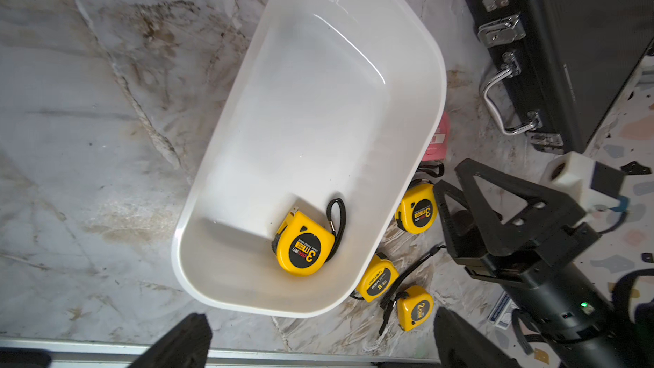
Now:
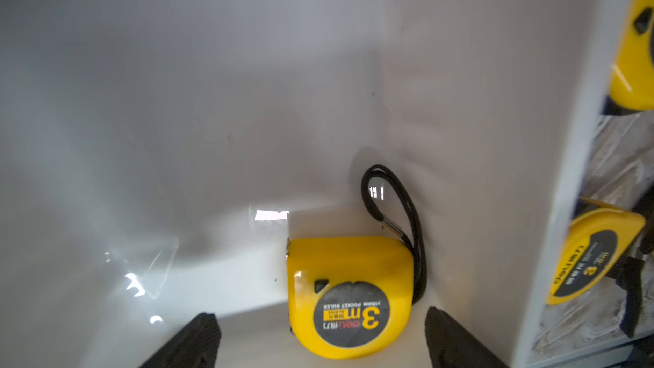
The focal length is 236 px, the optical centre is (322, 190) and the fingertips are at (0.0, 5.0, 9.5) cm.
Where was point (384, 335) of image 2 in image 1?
[310, 268]
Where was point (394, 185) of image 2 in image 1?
[341, 210]
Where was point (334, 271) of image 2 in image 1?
[310, 226]
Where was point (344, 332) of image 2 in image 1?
[298, 256]
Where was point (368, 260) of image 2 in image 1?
[321, 231]
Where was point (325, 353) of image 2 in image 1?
[284, 263]
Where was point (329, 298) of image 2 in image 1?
[303, 237]
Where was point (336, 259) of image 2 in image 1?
[311, 223]
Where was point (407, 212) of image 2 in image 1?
[341, 222]
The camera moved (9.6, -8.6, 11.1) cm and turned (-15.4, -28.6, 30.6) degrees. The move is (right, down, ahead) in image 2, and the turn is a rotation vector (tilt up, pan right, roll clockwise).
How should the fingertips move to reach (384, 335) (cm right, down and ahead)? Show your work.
Match in image 1: (310, 268)
Lens distortion: small
Corrected for the turn = (310, 268) rotated by (15.4, 28.6, -30.6) degrees = (458, 171)
Parallax in y = 171 − 335 = -164 px
Pixels from centre = 171 − 190 = -19 px
Depth = (focal length × move down − pixels from centre × move ahead) ÷ parallax = (236 × (-8.6) − (-19) × 11.1) ÷ (-164) = (-2029.6 − (-210.9)) ÷ (-164) = -1818.7 ÷ (-164) = 11.1 cm
Right of the camera ≈ 2.9 cm
Down from the camera ≈ 6.4 cm
From the fingertips = (right, down, depth) − fingertips = (2.9, 6.4, 11.1) − (0.0, 5.0, 9.5) = (2.9, 1.4, 1.6) cm
Between the fingers? no
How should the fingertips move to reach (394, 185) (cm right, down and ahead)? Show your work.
Match in image 1: (341, 210)
Lens distortion: small
Corrected for the turn = (341, 210) rotated by (15.4, 28.6, -30.6) degrees = (463, 94)
Parallax in y = 94 − 185 = -91 px
Pixels from centre = 94 − 190 = -96 px
Depth = (focal length × move down − pixels from centre × move ahead) ÷ parallax = (236 × (-8.6) − (-96) × 11.1) ÷ (-91) = (-2029.6 − (-1065.6)) ÷ (-91) = -964 ÷ (-91) = 10.6 cm
Right of the camera = (x − centre x) × depth ÷ focal length = (394 − 322) × 10.6 ÷ 236 = 3.2 cm
Down from the camera = (y − centre y) × depth ÷ focal length = (185 − 190) × 10.6 ÷ 236 = -0.2 cm
From the fingertips = (right, down, depth) − fingertips = (3.2, -0.2, 10.6) − (0.0, 5.0, 9.5) = (3.2, -5.2, 1.1) cm
Between the fingers? no
